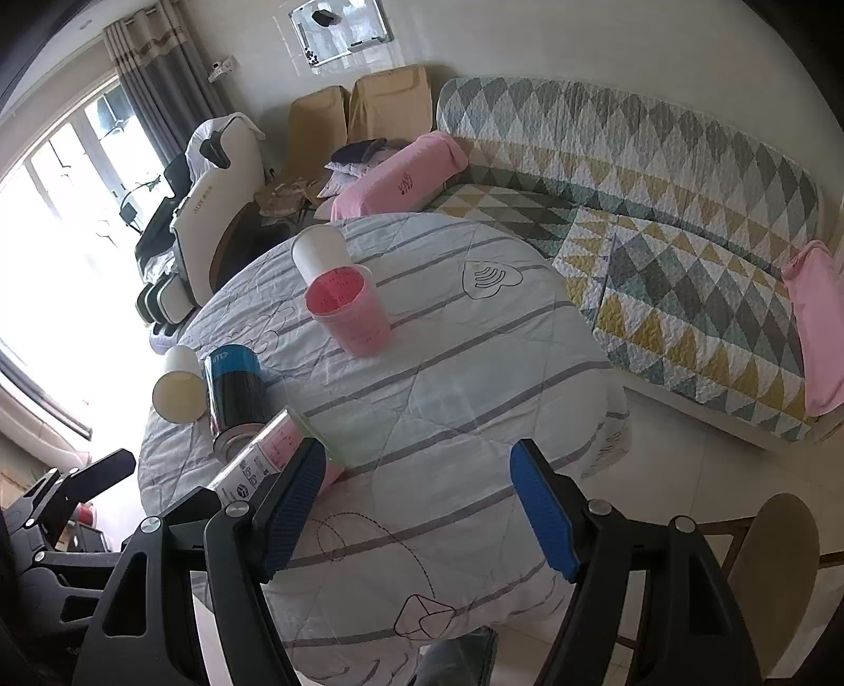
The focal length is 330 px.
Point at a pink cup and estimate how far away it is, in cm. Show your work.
Pixel: (356, 301)
Edge pixels: (320, 323), (380, 302)
Apparent span = √((380 - 320)² + (323 - 302)²) = 64 px
Real span ≈ 5.6 cm
Depth = focal length × real span / apparent span = 330 × 5.6 / 64 = 28.9 cm
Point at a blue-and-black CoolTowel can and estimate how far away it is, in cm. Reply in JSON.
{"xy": [238, 408], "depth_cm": 24.0}
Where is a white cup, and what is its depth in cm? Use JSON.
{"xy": [317, 251], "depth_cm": 33.9}
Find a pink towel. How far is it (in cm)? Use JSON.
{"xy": [411, 174], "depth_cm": 97.0}
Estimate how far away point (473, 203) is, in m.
1.040
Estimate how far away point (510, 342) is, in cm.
27.6
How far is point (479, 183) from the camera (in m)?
1.133
